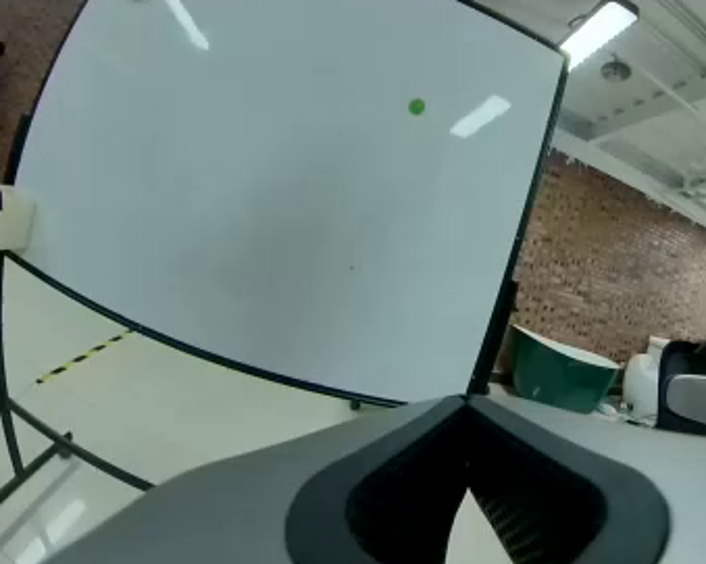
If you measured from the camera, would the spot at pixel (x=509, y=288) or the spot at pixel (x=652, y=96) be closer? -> The spot at pixel (x=509, y=288).
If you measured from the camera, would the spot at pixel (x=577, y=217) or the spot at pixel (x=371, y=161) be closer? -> The spot at pixel (x=371, y=161).
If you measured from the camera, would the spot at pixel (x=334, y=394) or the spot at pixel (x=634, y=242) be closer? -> The spot at pixel (x=334, y=394).
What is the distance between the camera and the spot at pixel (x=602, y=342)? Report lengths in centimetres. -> About 280 centimetres.
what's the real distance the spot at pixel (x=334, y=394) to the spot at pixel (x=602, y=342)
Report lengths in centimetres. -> About 357 centimetres.
